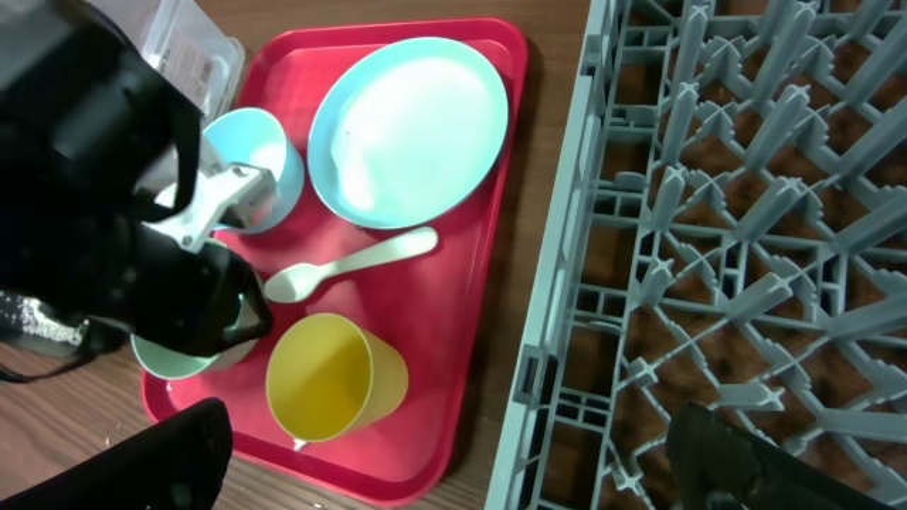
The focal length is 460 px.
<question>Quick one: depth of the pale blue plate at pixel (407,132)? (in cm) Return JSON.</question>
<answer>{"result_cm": 41.3}</answer>
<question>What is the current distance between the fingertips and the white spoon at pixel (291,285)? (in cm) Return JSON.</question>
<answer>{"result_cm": 32.7}</answer>
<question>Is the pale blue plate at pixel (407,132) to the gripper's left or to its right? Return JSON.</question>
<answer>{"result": "left"}</answer>
